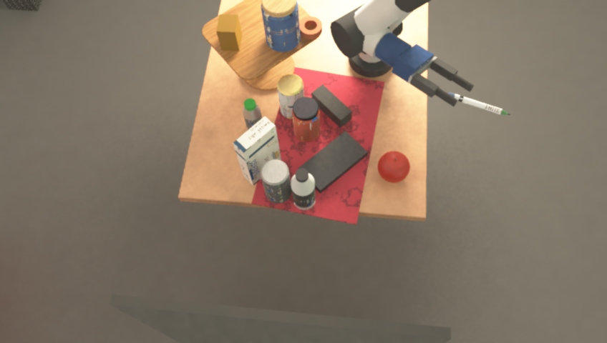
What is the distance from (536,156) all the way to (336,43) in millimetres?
1207

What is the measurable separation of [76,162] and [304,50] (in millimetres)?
1200

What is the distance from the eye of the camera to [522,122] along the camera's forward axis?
221.9cm

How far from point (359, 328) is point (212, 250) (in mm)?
1142

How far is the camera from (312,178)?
4.078 ft

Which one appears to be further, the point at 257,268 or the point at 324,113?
the point at 257,268

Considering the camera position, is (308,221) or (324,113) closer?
(324,113)

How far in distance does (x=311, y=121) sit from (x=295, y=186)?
18.2 centimetres

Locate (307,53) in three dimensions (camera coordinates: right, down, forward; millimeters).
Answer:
(11, -336, 1536)

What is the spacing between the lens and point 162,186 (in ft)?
7.086

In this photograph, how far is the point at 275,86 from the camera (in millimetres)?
1481

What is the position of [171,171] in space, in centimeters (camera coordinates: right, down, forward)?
(-53.7, -0.1, 218.8)

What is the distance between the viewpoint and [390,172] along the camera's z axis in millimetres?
1300

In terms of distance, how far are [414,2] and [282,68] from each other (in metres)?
0.512

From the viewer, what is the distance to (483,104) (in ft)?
3.925

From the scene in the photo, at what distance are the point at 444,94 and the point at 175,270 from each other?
4.137 ft

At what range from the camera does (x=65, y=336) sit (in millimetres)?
1925

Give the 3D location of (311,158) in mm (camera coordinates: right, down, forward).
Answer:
(19, -34, 1367)

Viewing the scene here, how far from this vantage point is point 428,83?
120.2 centimetres

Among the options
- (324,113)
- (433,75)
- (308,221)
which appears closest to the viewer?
(324,113)

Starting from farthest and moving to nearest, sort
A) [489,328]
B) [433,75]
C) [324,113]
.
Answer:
[433,75] > [489,328] > [324,113]

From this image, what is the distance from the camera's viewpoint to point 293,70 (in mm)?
1501
